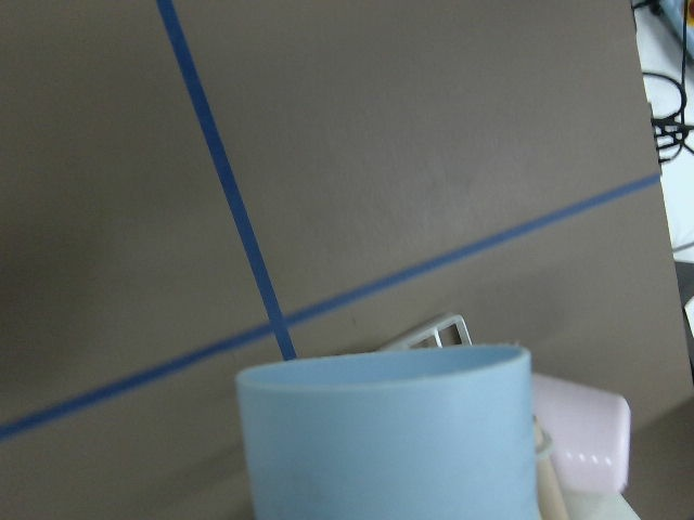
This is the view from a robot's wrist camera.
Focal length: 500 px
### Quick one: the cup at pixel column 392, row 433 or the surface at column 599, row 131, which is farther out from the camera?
surface at column 599, row 131

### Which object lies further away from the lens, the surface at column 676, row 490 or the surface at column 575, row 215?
surface at column 676, row 490

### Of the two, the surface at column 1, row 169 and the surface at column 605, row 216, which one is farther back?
surface at column 605, row 216

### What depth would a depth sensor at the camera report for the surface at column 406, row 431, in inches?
4.3

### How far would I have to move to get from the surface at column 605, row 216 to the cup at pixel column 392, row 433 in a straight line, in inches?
17.5

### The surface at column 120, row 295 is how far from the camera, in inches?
13.1

